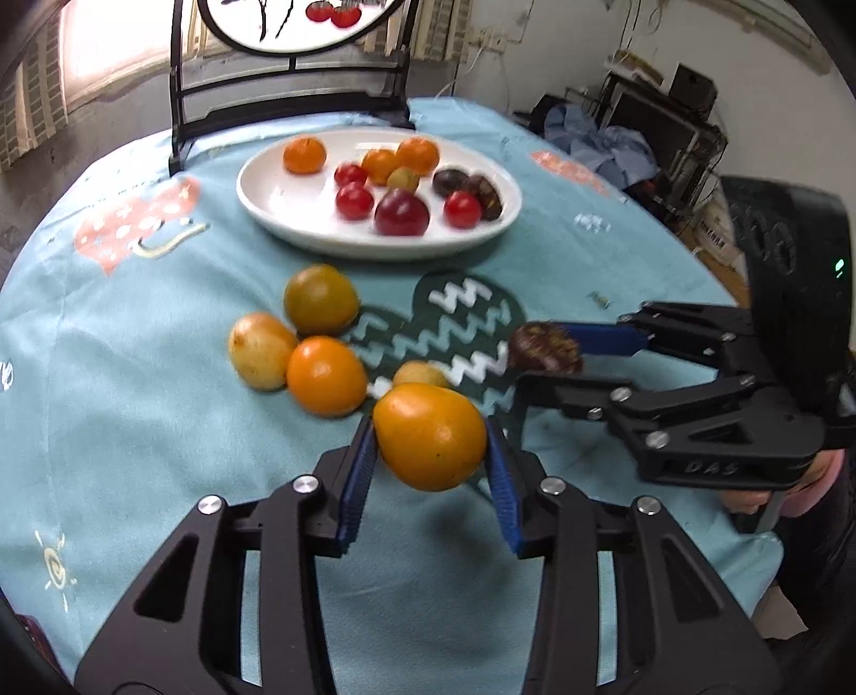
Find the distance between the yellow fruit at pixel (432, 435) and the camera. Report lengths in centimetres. Approximately 10.0 cm
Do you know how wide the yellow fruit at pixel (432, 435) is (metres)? Approximately 0.037 m
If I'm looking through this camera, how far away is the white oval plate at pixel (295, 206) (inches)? Approximately 9.8 in
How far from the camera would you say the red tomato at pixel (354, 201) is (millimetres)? Approximately 233 mm
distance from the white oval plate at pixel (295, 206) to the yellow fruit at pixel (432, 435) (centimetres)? Approximately 23.7 cm
